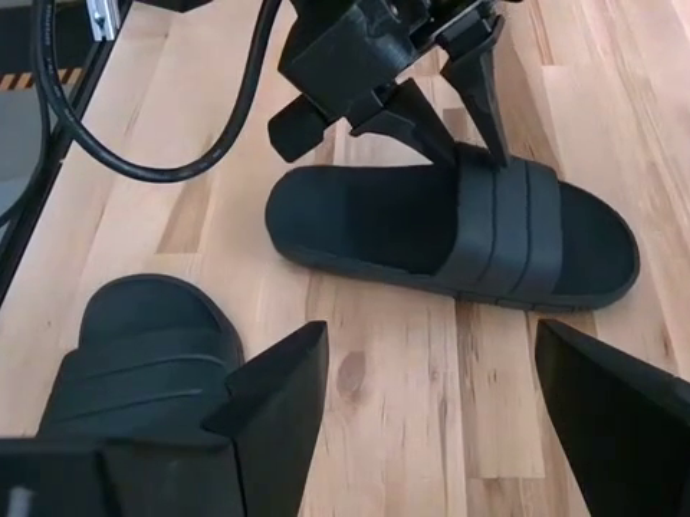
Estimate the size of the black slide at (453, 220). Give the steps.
True size ~ 24.5 cm
Endpoints: (277, 184), (639, 258)
Size in pixels = sqrt((639 - 277)**2 + (258 - 184)**2) = 369 px
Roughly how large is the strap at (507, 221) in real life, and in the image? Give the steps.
True size ~ 8.8 cm
Endpoints: (494, 297), (518, 158)
Size in pixels = sqrt((518 - 494)**2 + (297 - 158)**2) = 141 px
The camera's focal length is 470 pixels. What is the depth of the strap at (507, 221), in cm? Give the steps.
Depth = focal length * true size / size in pixels = 470 * 8.8 / 141 = 29.3 cm
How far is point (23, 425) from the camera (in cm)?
28.3
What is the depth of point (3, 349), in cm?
30.8
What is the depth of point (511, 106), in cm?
38.8
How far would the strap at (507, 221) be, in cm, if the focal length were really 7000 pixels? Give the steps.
Depth = focal length * true size / size in pixels = 7000 * 8.8 / 141 = 436.9 cm
